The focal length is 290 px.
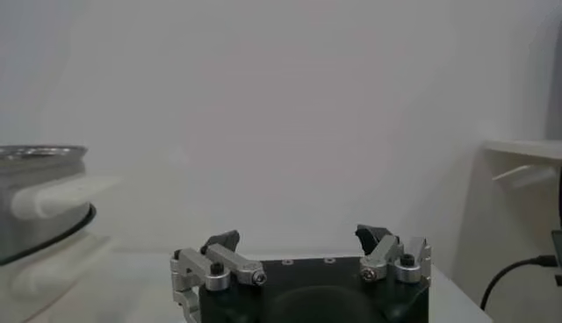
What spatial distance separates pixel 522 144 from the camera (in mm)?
445

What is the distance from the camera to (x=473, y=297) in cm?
57.3

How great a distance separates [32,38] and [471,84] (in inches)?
31.08

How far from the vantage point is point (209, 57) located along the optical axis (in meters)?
0.513

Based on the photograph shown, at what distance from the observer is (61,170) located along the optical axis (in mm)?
271

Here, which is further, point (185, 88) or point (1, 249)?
point (185, 88)

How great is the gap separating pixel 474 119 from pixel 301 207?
1.162 ft

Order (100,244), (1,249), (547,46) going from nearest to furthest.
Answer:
(1,249) → (100,244) → (547,46)

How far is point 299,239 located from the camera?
57.3cm

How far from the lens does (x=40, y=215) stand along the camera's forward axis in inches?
8.89

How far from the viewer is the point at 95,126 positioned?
1.762ft

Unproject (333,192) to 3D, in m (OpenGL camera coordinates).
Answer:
(0.095, -0.049, -0.554)

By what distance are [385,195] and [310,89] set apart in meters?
0.246

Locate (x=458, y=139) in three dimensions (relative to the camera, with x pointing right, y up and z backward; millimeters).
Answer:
(322, 51, -527)

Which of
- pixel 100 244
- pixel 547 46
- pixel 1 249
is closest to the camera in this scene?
pixel 1 249

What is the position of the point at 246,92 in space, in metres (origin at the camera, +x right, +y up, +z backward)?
(-0.067, 0.134, -0.522)

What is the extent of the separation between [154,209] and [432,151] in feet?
1.772

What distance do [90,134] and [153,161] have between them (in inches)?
5.03

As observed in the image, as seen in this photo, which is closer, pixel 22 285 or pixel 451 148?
pixel 22 285

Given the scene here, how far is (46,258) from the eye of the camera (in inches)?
9.57

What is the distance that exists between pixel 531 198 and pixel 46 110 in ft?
2.868

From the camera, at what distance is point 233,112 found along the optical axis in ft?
1.735

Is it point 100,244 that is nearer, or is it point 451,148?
point 100,244
